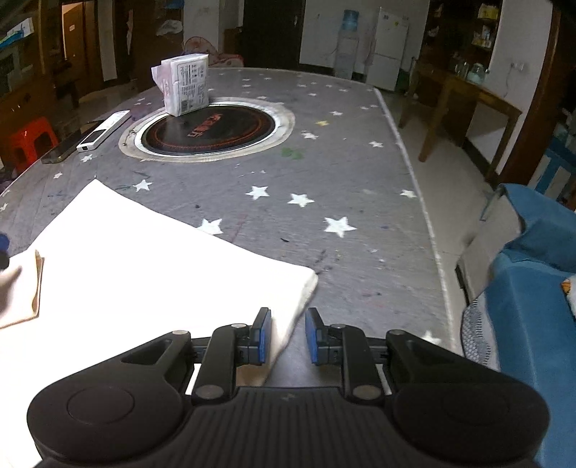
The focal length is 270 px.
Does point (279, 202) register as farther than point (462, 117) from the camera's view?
No

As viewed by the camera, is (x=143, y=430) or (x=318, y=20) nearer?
(x=143, y=430)

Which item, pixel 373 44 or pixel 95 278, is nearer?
pixel 95 278

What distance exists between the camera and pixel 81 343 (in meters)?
0.144

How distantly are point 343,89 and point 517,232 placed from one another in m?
0.764

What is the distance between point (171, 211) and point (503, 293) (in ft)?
3.160

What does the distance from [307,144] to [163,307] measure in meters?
0.309

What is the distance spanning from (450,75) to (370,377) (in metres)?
2.175

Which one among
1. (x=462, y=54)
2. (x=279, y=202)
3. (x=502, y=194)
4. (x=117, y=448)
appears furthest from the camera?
(x=462, y=54)

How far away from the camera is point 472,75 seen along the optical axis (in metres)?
1.630

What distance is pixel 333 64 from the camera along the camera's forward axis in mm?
3720

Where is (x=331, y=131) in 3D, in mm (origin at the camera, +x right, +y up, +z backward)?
(75, 201, -423)

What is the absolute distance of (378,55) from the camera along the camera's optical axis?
313.9cm

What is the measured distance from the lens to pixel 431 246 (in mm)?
254

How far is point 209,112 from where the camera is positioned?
46.9 centimetres

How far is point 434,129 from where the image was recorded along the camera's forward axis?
5.508ft

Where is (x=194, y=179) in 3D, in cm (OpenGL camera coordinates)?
(-11.0, 8.3, -29.6)

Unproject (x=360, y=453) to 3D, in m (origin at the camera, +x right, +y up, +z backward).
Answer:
(0.013, -0.037, -0.037)

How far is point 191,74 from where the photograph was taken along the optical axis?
1.337 feet

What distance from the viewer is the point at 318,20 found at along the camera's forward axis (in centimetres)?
316.7

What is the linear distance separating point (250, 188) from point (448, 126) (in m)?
3.307

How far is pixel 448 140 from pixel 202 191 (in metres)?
3.059

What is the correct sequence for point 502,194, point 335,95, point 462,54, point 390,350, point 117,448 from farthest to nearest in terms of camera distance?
point 462,54 → point 502,194 → point 335,95 → point 390,350 → point 117,448
